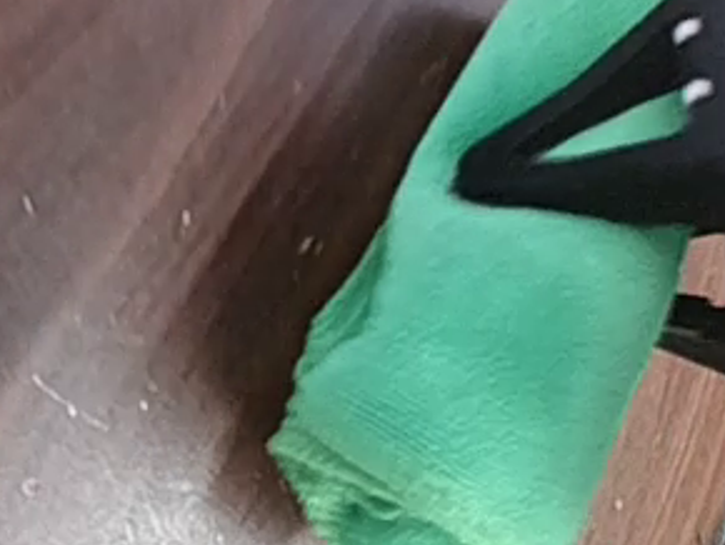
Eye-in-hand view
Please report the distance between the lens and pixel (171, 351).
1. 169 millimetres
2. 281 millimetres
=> 1
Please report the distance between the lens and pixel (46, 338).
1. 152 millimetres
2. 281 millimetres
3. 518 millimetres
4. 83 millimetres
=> 1
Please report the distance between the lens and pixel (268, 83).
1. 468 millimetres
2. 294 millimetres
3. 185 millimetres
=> 3
